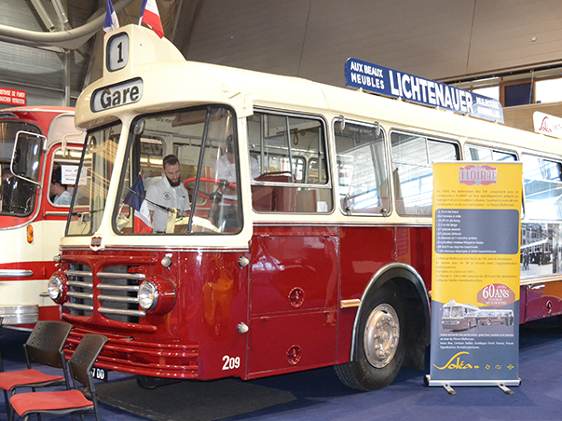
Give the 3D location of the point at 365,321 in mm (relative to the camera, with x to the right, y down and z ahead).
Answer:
(784, 1033, 6071)

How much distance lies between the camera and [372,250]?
20.0 feet

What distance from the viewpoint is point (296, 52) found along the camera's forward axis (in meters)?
19.4

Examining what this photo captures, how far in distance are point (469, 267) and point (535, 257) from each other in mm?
2069

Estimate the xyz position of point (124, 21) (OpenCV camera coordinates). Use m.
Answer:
(-4.60, -5.53, 19.23)

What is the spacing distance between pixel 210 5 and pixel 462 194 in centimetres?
1753

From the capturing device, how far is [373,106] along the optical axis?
6396mm

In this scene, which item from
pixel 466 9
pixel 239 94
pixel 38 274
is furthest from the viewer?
pixel 466 9

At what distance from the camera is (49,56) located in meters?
18.2

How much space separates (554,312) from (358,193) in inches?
164

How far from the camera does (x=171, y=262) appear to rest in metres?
4.90

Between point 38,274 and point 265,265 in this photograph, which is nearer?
point 265,265

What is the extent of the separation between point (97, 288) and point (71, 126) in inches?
119

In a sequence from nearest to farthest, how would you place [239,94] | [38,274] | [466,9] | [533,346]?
[239,94] → [38,274] → [533,346] → [466,9]

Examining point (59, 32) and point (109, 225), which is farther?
point (59, 32)

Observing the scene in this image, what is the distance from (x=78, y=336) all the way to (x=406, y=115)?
12.7ft

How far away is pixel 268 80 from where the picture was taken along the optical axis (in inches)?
215

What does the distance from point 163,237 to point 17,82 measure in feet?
46.8

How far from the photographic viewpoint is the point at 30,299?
7.23 metres

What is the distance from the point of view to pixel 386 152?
6400 millimetres

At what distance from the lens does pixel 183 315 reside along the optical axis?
192 inches

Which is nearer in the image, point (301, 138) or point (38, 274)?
point (301, 138)

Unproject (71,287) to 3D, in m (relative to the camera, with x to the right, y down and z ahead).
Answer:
(-1.86, 0.68, 5.70)
